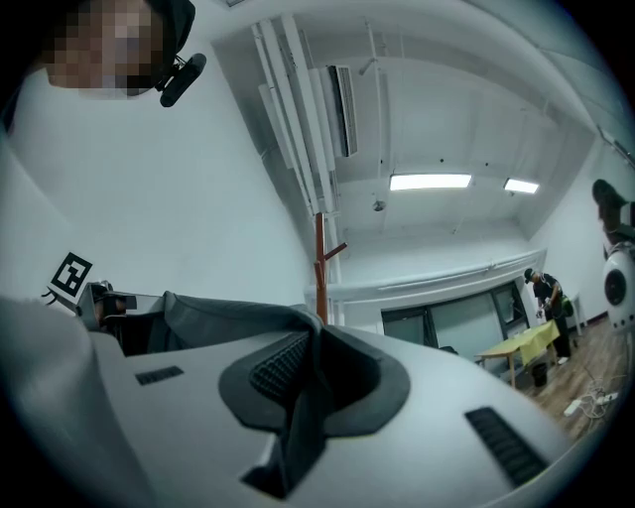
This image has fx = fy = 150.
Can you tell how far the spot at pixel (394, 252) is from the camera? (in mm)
approximately 2375 millimeters
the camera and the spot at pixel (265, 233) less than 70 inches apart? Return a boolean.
true
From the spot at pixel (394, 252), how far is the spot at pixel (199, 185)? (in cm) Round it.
approximately 263 centimeters
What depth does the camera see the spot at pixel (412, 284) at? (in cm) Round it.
approximately 179 centimeters
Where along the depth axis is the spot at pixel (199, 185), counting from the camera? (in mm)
approximately 569 millimeters
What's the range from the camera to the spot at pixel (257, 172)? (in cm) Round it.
approximately 111 centimeters
